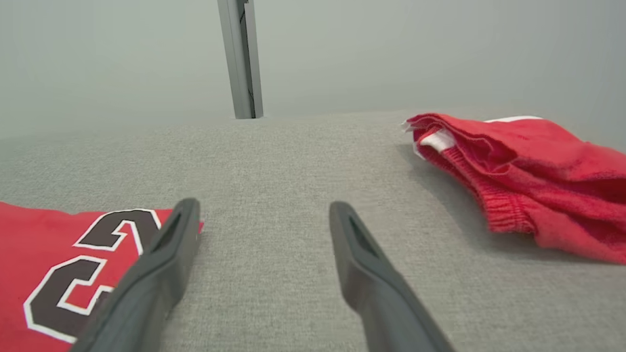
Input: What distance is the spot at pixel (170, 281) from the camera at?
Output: ~7.6cm
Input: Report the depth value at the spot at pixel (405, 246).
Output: ~22.0cm
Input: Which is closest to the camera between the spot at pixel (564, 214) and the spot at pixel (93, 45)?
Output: the spot at pixel (564, 214)
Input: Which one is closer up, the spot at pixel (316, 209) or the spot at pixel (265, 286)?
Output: the spot at pixel (265, 286)
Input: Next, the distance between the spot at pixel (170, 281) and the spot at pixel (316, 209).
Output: ~17.7cm
